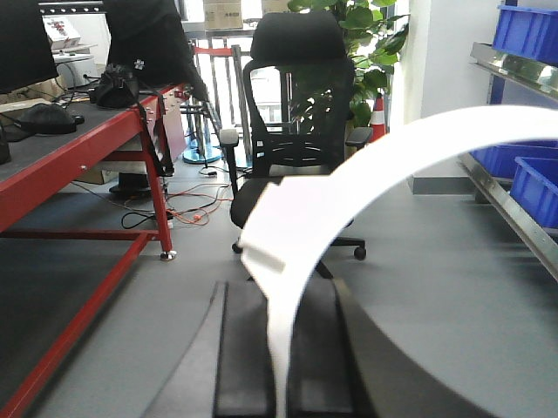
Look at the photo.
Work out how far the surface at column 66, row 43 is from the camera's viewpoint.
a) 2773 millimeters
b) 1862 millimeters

a

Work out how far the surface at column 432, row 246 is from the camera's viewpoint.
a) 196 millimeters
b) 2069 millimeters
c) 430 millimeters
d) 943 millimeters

b

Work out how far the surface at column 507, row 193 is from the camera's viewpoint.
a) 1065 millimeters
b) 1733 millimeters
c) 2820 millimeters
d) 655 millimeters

b

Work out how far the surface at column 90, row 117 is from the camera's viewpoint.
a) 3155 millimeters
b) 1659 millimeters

b

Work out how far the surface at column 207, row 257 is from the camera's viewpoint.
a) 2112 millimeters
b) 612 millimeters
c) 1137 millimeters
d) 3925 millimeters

a

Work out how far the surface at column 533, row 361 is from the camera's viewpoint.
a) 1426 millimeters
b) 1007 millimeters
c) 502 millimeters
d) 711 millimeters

a

